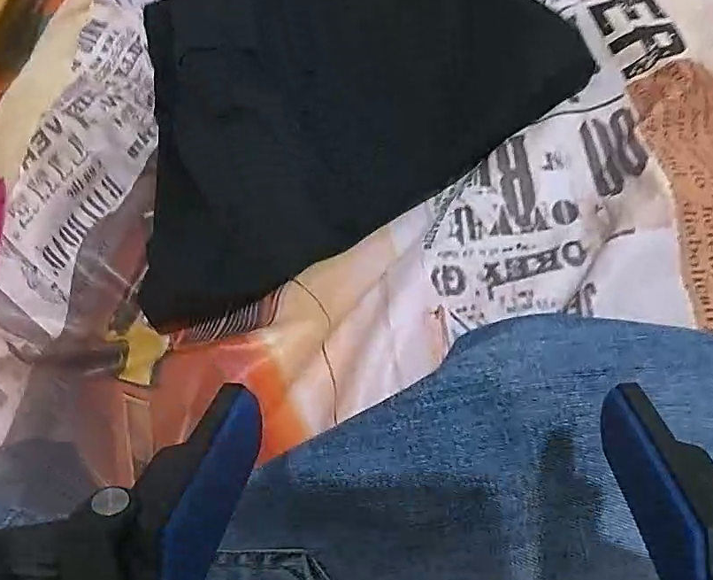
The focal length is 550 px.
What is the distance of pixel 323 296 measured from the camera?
261 mm

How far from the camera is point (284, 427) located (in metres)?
0.222

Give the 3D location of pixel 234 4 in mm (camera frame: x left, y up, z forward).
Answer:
(87, 187, 323)

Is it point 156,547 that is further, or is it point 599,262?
point 599,262

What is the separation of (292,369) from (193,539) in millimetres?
164

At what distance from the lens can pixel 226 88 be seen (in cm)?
29.0

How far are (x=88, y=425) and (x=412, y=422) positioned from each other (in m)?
0.162

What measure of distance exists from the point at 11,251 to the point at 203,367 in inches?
4.81

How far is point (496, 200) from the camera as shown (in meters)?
0.239

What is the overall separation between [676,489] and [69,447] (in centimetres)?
24.5

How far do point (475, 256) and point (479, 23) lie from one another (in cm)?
14.5

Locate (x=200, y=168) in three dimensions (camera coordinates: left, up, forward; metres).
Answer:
(0.083, 0.061, 0.271)

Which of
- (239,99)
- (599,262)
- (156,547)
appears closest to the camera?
(156,547)

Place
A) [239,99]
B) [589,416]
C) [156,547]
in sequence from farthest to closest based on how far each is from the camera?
[239,99], [589,416], [156,547]

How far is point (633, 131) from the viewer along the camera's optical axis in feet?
0.708

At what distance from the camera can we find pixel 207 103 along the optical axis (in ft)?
0.943

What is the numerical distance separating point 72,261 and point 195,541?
22.2 centimetres

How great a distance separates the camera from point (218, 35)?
308 mm

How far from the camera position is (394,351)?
0.218 m

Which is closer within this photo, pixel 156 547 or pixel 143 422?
pixel 156 547

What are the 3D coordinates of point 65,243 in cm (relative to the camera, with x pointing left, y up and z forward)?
(15.5, 2.2, 25.8)

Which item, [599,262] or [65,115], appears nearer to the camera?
[599,262]

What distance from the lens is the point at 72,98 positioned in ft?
0.970
